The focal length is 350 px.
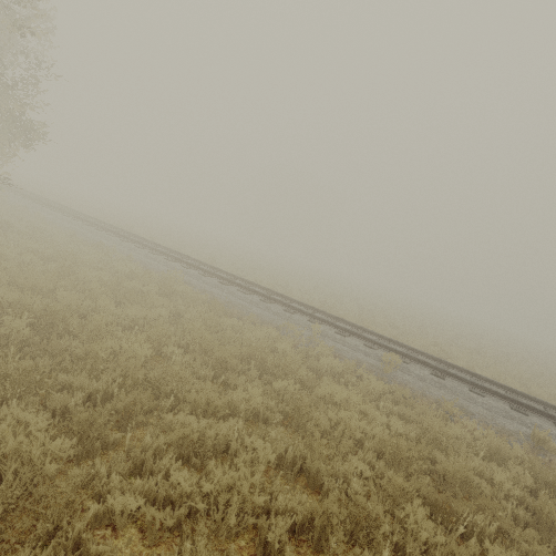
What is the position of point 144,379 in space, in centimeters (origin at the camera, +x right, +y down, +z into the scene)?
(-224, 171, 619)

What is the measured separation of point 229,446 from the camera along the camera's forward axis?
527 cm

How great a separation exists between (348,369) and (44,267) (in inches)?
354

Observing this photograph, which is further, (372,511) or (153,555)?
(372,511)

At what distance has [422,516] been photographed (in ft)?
13.8

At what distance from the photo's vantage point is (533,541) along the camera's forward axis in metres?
4.84

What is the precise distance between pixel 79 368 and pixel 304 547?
3906 millimetres

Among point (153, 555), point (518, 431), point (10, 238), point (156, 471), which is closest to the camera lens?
point (153, 555)

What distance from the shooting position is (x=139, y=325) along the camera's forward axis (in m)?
8.40

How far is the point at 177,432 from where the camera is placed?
4.59 metres

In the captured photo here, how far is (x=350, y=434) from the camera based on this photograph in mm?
6018

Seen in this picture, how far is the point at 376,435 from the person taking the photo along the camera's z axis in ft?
20.0

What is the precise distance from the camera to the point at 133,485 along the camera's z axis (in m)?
3.82

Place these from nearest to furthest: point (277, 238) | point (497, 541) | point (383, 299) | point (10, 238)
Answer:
point (497, 541) → point (10, 238) → point (383, 299) → point (277, 238)

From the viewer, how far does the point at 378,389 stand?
8.38 m

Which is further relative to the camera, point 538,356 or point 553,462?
point 538,356

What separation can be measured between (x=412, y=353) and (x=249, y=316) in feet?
19.4

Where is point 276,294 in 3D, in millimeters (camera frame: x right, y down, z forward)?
(-27, 685, 15579)

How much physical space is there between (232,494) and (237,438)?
3.76 feet
